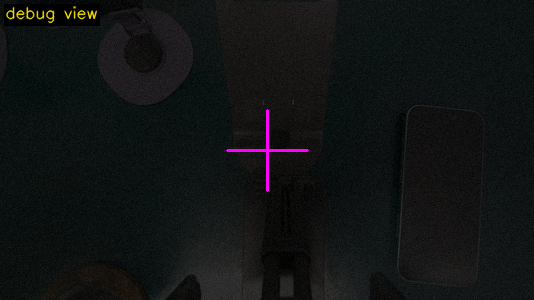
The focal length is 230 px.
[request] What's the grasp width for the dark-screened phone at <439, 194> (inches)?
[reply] 3.0 inches
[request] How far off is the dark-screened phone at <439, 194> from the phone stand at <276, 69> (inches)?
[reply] 7.3 inches
